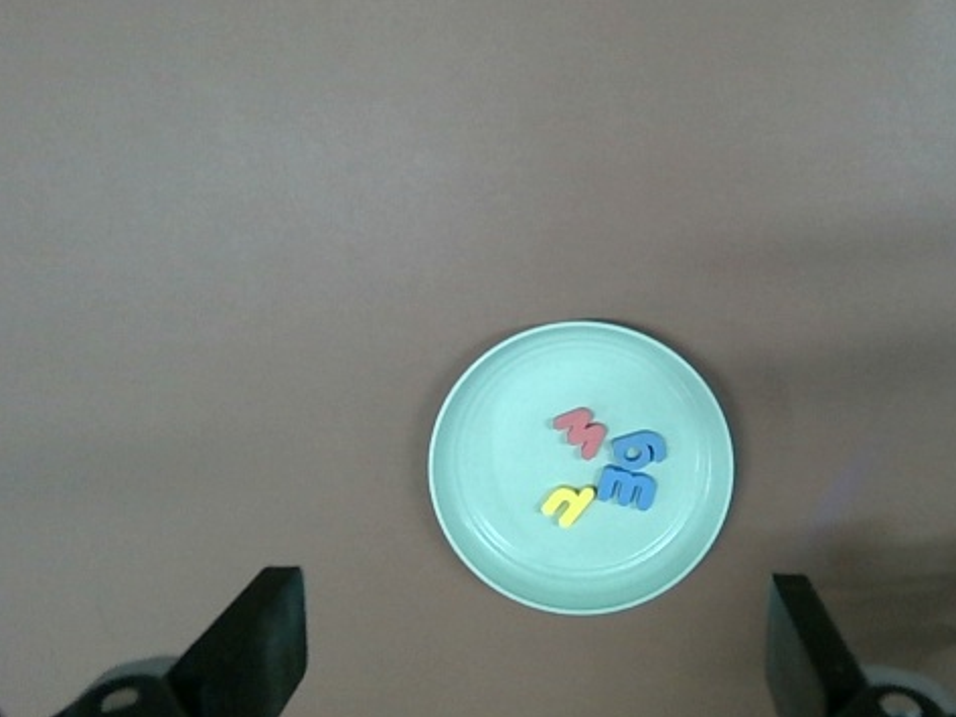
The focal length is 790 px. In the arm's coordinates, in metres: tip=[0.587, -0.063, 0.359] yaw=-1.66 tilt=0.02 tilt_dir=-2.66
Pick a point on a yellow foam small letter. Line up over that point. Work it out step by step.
Yellow foam small letter: pixel (578, 499)
Going straight down, the gripper lands at: (567, 354)
Error right in the picture ~ 0.006 m
Error up in the picture ~ -0.100 m
Picture right, in the arm's axes = (cos(yaw), sin(yaw)) = (cos(-1.66), sin(-1.66)) = (-0.089, -0.996)
Picture up, in the arm's axes = (-sin(yaw), cos(yaw)) = (0.996, -0.089)
Move = error right * picture right + error up * picture up = 0.006 * (-0.089, -0.996) + (-0.100) * (0.996, -0.089) = (-0.100, 0.003) m
Goal = tip + move = (0.587, -0.063) + (-0.100, 0.003) = (0.487, -0.060) m
Length of the move = sqrt((-0.100)**2 + 0.003**2) = 0.100 m
Lined up already (within 0.02 m)? 0.100 >= 0.02, so no
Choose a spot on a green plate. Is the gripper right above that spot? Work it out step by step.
Green plate: pixel (497, 454)
Going straight down, the gripper lands at: (567, 354)
Error right in the picture ~ -0.049 m
Error up in the picture ~ -0.069 m
Picture right, in the arm's axes = (cos(yaw), sin(yaw)) = (cos(-1.66), sin(-1.66)) = (-0.089, -0.996)
Picture up, in the arm's axes = (-sin(yaw), cos(yaw)) = (0.996, -0.089)
Move = error right * picture right + error up * picture up = -0.049 * (-0.089, -0.996) + (-0.069) * (0.996, -0.089) = (-0.064, 0.055) m
Goal = tip + move = (0.587, -0.063) + (-0.064, 0.055) = (0.523, -0.008) m
Length of the move = sqrt((-0.064)**2 + 0.055**2) = 0.084 m
Lined up (within 0.02 m)? 0.084 >= 0.02, so no
